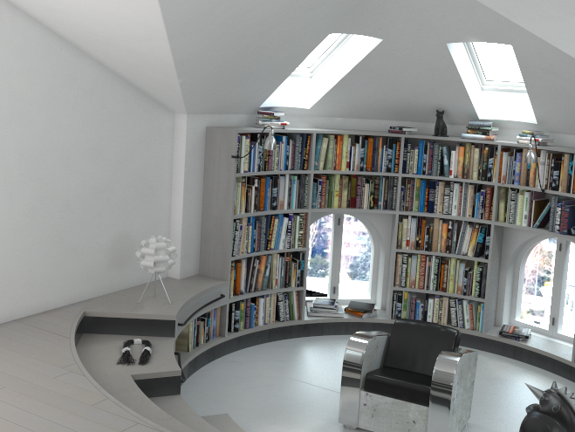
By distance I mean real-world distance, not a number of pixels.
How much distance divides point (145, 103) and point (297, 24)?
152cm

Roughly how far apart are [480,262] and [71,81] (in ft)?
14.2

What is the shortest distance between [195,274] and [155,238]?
1.10 metres

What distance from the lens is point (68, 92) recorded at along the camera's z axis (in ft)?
18.8

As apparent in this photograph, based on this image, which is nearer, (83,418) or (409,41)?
(83,418)

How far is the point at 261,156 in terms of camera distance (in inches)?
282

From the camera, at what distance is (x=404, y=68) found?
701 centimetres

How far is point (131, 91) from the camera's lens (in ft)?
20.6

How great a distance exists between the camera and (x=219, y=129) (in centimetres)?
688

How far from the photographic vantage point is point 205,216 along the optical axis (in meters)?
7.09

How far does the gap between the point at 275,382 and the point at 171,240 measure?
5.08 feet

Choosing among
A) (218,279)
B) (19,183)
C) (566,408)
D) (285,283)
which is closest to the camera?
(566,408)

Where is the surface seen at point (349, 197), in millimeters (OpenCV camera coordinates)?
(621, -186, 7743)

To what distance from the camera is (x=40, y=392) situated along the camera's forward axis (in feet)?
14.6

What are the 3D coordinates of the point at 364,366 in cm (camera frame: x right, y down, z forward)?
(56, 110, 574)

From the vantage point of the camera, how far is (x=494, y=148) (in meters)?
7.38

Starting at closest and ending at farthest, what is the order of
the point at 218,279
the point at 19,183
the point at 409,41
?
the point at 19,183
the point at 409,41
the point at 218,279

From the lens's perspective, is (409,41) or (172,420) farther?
(409,41)

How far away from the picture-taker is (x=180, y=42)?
5.18m

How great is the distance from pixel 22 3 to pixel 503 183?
15.0 ft

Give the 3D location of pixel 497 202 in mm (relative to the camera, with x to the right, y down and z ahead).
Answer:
(2032, -128, 7457)

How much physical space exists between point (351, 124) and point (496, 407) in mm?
3078
